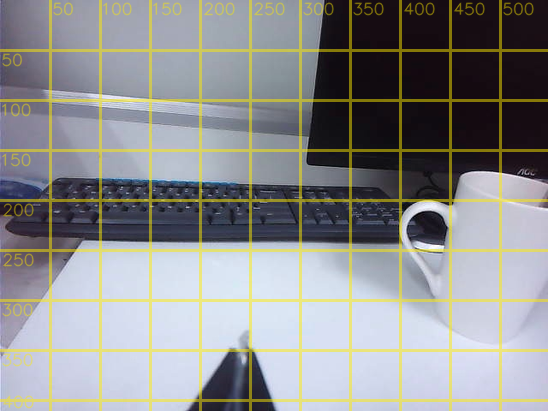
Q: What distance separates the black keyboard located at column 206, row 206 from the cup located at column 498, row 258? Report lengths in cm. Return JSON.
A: {"estimate_cm": 29.8}
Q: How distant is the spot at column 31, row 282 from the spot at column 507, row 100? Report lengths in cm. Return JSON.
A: {"estimate_cm": 51.6}
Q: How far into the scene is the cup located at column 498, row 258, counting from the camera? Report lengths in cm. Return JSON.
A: {"estimate_cm": 28.7}
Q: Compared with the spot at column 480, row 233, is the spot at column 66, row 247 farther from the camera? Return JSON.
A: {"estimate": true}
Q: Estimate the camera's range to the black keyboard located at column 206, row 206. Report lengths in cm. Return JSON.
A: {"estimate_cm": 45.1}
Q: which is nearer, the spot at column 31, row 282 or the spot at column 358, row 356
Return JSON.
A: {"estimate": "spot at column 358, row 356"}
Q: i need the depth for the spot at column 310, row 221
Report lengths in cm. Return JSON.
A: {"estimate_cm": 44.0}
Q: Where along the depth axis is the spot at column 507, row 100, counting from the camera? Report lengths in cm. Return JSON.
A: {"estimate_cm": 43.8}
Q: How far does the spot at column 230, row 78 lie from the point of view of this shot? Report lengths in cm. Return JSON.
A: {"estimate_cm": 59.0}
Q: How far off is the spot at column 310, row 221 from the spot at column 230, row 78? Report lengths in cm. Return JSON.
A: {"estimate_cm": 28.2}
